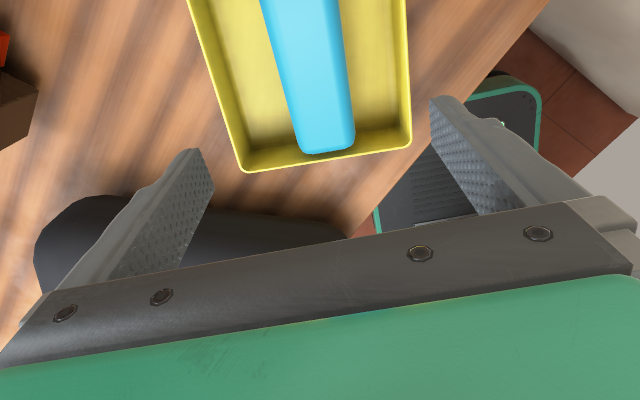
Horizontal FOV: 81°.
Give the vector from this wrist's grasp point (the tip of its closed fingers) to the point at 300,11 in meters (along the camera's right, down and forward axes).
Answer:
(-0.012, -0.114, 0.097)

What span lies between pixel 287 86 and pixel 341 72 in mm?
48

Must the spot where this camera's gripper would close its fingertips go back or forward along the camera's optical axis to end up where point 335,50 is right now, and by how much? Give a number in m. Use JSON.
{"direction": "forward", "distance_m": 0.121}

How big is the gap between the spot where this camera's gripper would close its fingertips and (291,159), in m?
0.219

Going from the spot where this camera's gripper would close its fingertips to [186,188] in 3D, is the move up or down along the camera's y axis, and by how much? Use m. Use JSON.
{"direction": "down", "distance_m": 0.021}

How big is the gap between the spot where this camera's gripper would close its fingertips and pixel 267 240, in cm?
24.5

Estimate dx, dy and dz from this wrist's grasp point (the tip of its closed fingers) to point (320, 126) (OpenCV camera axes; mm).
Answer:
(3, -43, 173)

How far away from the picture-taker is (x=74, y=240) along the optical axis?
0.378m

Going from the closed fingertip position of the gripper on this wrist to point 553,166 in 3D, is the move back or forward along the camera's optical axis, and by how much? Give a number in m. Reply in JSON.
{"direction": "back", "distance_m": 0.081}

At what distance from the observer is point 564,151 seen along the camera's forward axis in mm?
1296

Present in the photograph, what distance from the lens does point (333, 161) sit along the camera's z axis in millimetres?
455

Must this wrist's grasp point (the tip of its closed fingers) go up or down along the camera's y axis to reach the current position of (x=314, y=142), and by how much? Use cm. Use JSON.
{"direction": "up", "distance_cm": 3.0}

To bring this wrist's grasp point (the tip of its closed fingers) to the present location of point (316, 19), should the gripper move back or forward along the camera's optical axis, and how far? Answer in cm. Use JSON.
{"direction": "forward", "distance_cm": 10.2}

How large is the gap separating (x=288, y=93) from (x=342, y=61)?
5.4 centimetres

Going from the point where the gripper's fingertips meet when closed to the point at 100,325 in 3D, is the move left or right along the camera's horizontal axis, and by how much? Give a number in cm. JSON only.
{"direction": "left", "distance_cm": 3.9}

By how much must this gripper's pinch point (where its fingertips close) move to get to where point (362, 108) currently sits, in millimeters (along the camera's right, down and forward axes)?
(49, -75, 235)

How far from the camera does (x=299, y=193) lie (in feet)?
1.566

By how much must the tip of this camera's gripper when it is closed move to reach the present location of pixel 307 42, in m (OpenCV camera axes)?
(-0.008, -0.098, 0.114)

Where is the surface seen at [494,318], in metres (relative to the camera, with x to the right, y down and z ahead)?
(0.025, 0.017, 0.053)

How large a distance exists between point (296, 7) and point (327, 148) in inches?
5.37
